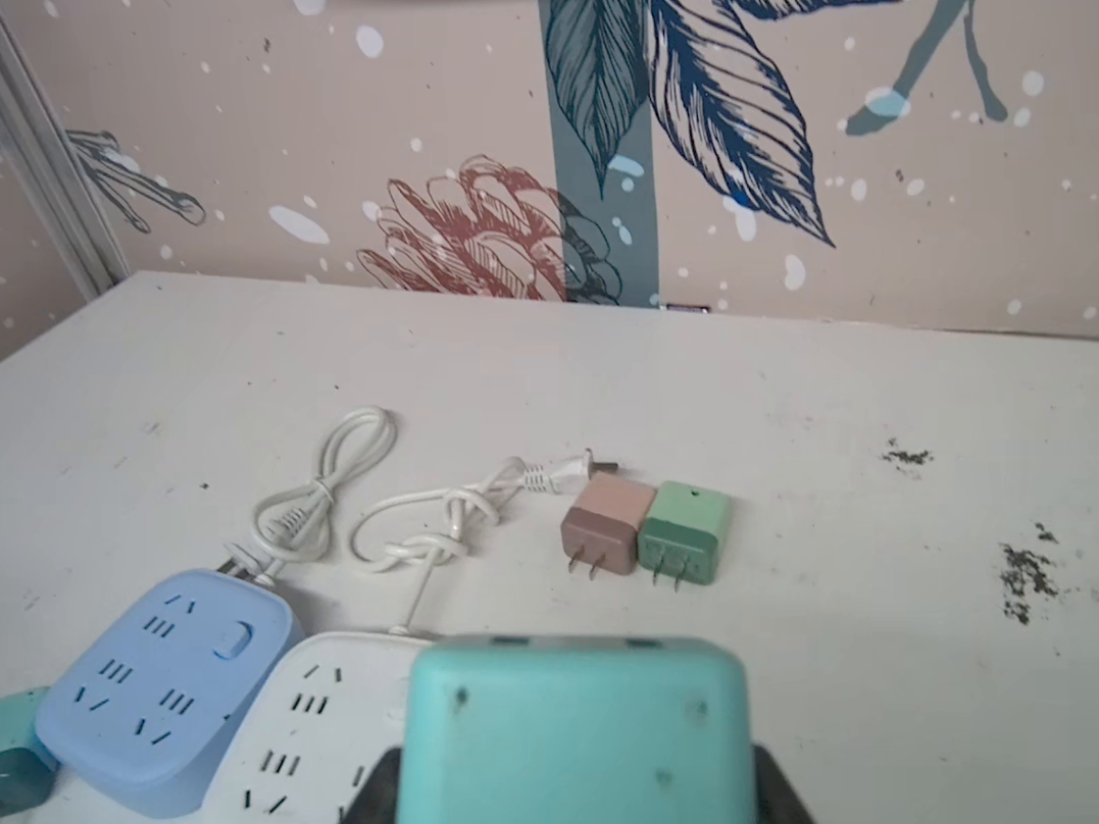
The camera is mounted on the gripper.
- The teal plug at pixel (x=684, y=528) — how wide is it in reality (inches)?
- To fit around the teal plug at pixel (x=684, y=528), the fingers should spread 1.7 in.
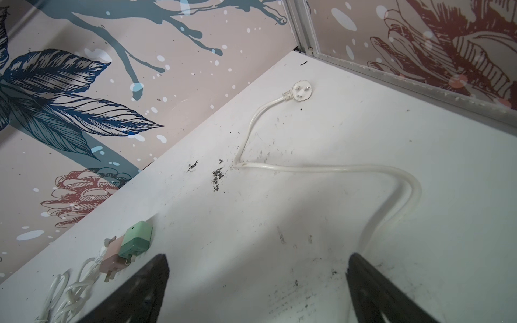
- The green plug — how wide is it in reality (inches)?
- To fit around the green plug, the fingers should spread 1.9 in.
